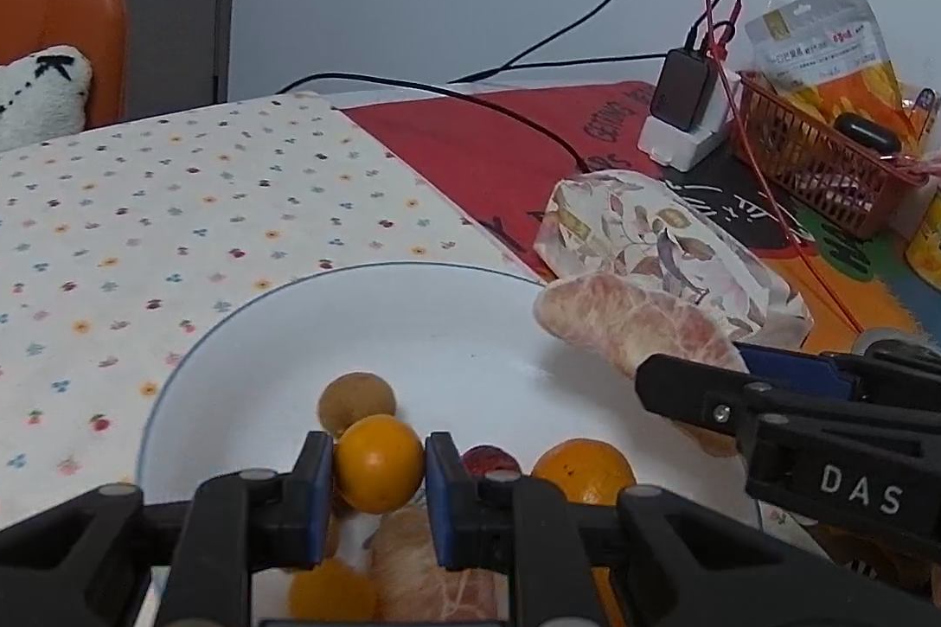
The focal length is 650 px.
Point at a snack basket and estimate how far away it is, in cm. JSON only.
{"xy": [833, 175], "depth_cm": 47.9}
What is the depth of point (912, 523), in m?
0.09
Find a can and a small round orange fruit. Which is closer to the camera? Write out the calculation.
Can: pixel (930, 250), depth ≈ 44.3 cm
Small round orange fruit: pixel (377, 452), depth ≈ 14.7 cm
Compare the depths: 14.7 < 44.3
Answer: small round orange fruit
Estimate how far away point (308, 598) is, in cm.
16.4
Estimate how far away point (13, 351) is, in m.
0.25
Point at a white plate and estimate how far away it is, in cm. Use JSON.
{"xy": [454, 335], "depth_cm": 26.6}
